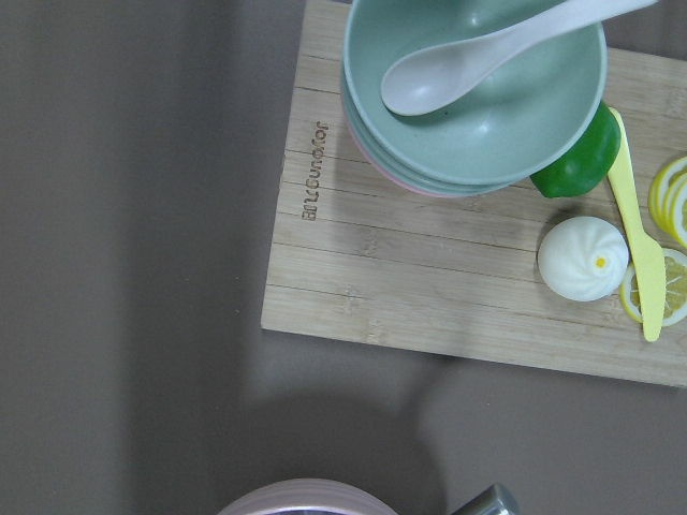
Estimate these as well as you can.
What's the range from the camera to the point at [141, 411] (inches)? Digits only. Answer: 14.9
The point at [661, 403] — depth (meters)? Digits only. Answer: 0.391
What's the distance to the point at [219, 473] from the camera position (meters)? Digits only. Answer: 0.384
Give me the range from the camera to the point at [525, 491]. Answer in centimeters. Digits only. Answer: 39.2
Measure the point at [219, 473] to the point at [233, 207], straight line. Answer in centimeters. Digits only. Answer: 20.6
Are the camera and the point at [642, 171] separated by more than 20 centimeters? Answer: Yes.
